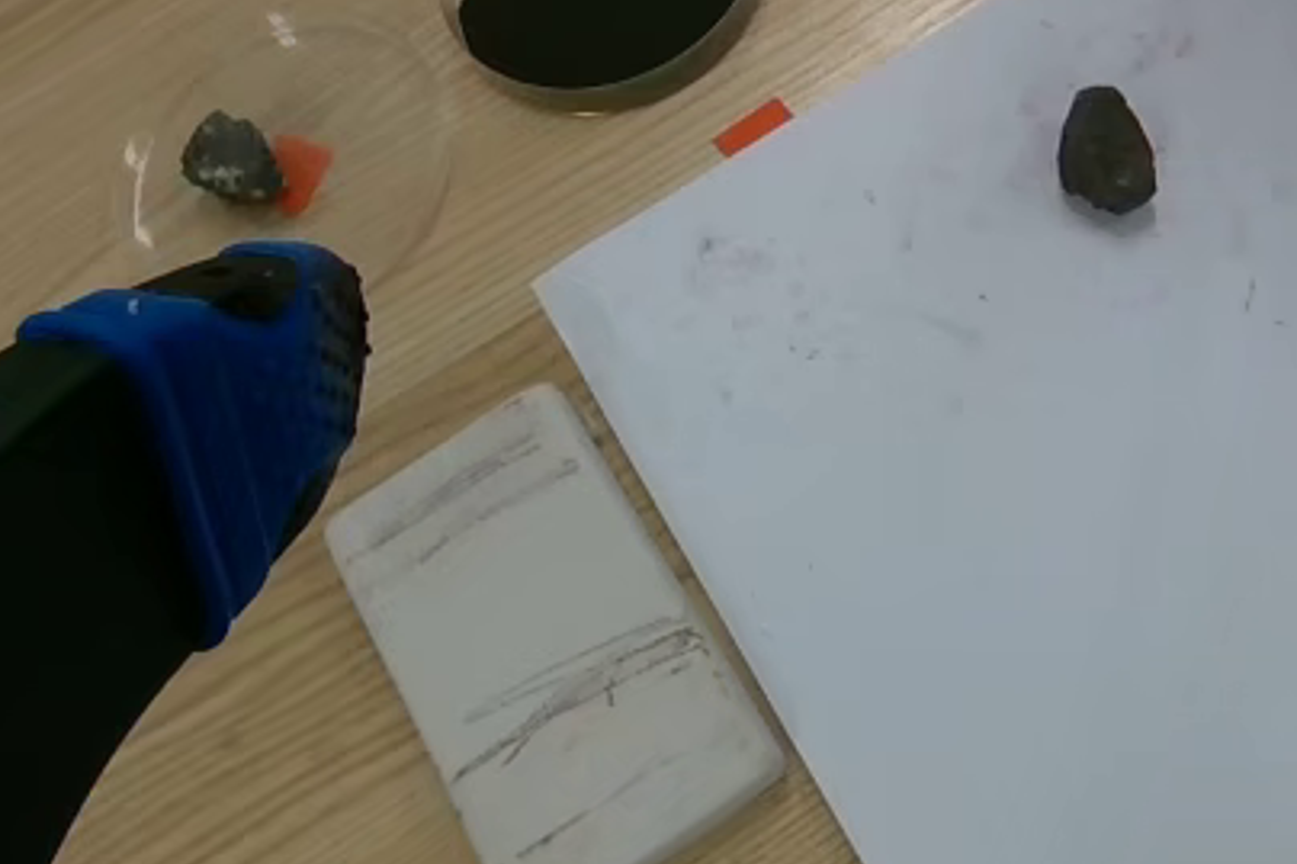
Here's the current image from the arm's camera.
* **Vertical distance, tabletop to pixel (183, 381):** 7.7 inches
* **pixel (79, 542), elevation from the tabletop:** 7.9 inches
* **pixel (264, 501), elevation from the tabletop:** 7.2 inches
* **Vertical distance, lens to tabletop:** 10.7 inches
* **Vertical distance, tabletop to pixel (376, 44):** 0.0 inches
